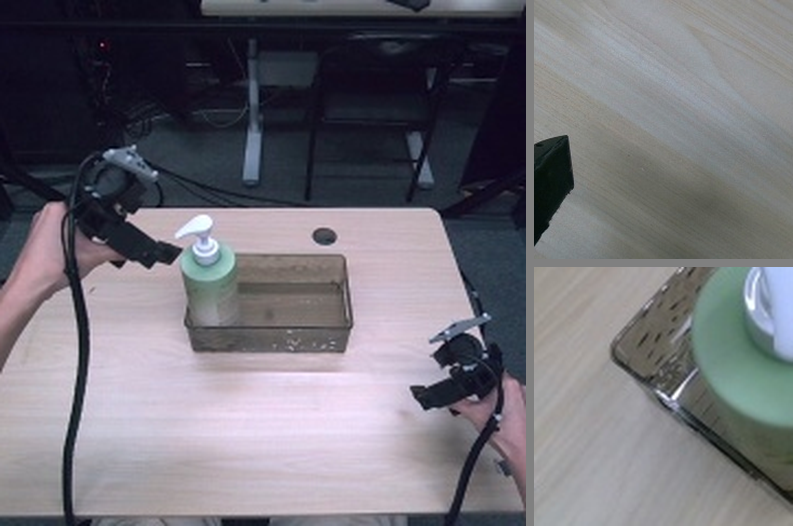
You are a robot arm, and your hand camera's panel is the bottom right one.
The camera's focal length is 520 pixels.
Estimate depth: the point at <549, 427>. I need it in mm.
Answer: 403
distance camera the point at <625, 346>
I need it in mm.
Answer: 334
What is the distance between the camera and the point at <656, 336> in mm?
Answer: 358
